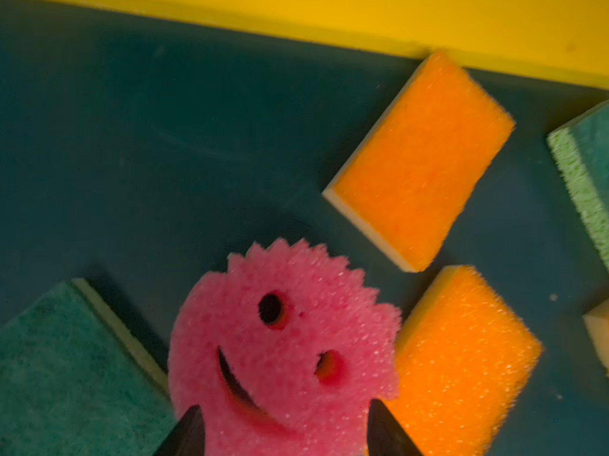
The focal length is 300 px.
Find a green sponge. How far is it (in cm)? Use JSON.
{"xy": [596, 162], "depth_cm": 20.3}
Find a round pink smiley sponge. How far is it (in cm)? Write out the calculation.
Location: (282, 348)
Edge pixels: (169, 357), (394, 366)
Size in the image = √((394 − 169)² + (366 − 357)²) = 225 px
Physical size ≈ 10.0 cm
Distance = focal length × physical size / size in the image = 300 × 10.0 / 225 = 13.3 cm
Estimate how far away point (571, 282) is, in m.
0.215
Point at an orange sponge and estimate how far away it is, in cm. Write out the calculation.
Location: (403, 185)
Edge pixels: (375, 125), (468, 196)
Size in the image = √((468 − 375)² + (196 − 125)²) = 117 px
Physical size ≈ 7.0 cm
Distance = focal length × physical size / size in the image = 300 × 7.0 / 117 = 17.9 cm
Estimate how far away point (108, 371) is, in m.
0.132
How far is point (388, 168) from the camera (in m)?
0.172
